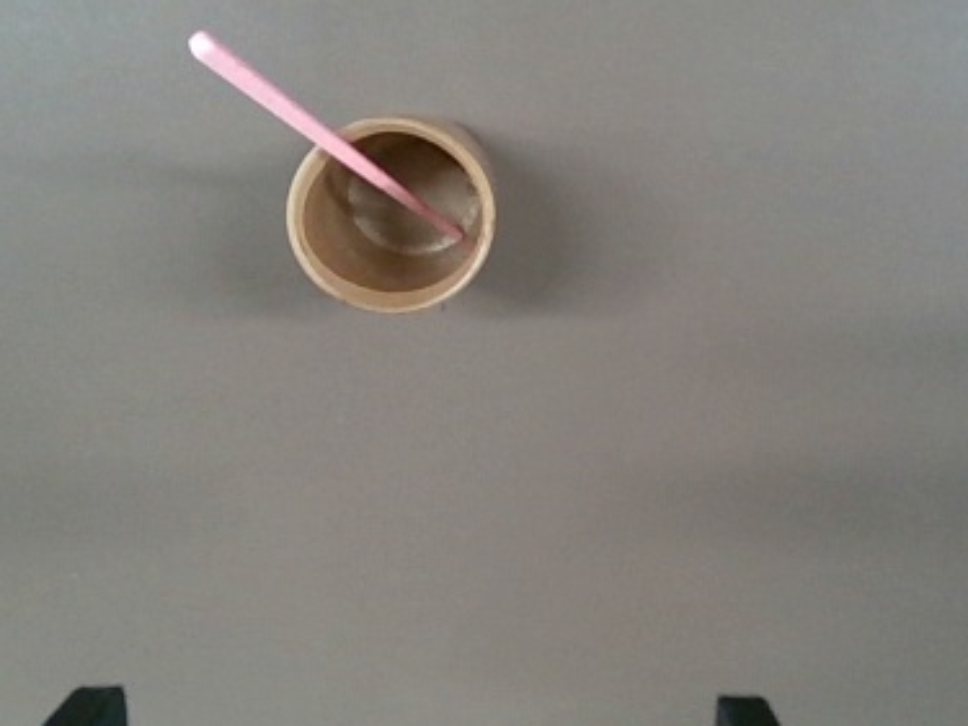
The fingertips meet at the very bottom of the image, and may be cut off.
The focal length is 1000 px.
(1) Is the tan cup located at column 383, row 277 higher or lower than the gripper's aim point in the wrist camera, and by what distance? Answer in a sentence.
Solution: Seen from the wrist camera, the tan cup located at column 383, row 277 sits off the gripper axis vertically, at 60 mm up.
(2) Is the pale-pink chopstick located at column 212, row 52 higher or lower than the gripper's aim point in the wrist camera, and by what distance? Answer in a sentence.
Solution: Seen from the wrist camera, the pale-pink chopstick located at column 212, row 52 sits off the gripper axis vertically, at 135 mm up.
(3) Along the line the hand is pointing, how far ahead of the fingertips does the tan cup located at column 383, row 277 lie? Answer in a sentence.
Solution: Along where the gripper points, the separation between its tips and the tan cup located at column 383, row 277 is 299 mm.
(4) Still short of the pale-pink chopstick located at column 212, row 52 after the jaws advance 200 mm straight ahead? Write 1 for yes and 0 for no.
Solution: 0
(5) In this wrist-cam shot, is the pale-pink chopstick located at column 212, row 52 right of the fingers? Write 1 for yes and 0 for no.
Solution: 0
